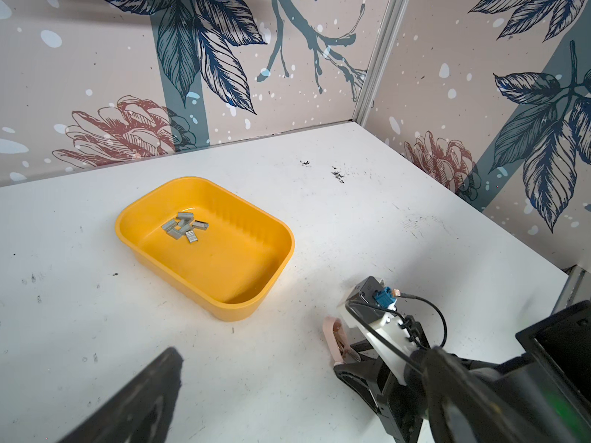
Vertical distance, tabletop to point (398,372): 4.4 inches.
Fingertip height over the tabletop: 10.2 inches.
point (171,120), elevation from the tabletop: 2.1 inches.
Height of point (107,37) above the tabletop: 8.0 inches.
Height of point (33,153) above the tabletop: 0.9 inches.
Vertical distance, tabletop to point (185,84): 4.9 inches.
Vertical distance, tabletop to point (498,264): 0.0 inches.
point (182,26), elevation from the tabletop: 8.9 inches.
